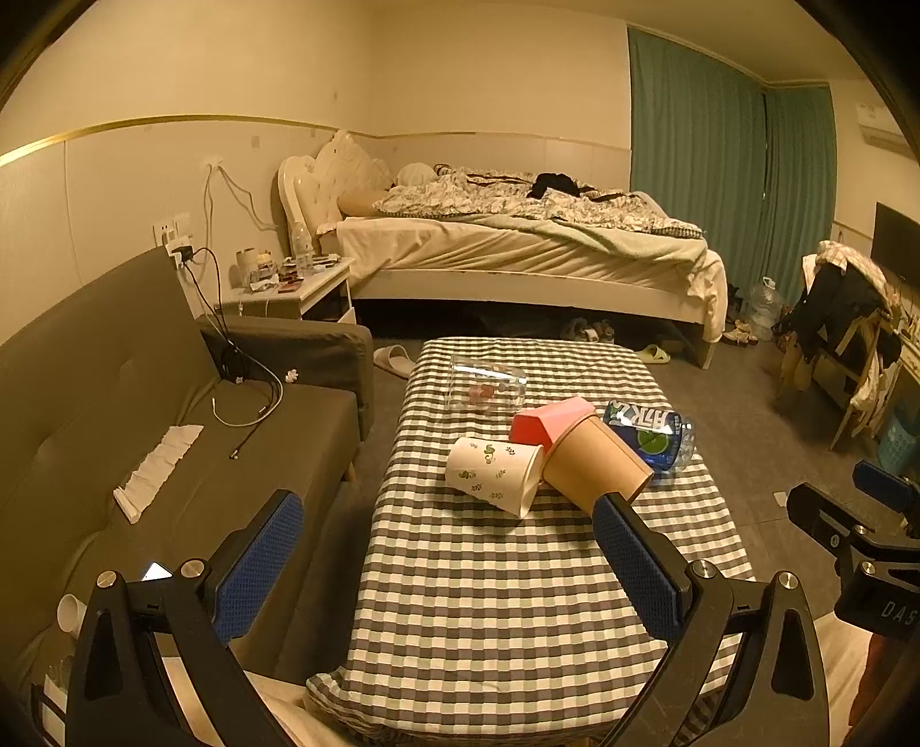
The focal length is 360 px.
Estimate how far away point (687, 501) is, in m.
0.325
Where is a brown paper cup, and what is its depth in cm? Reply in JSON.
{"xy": [589, 462], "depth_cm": 30.0}
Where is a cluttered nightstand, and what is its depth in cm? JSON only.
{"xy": [324, 294], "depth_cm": 120.5}
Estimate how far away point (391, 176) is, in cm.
240.2
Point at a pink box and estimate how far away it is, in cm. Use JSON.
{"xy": [538, 426], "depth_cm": 35.4}
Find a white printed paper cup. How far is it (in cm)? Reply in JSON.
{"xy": [499, 473], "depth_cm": 30.6}
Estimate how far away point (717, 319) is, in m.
1.326
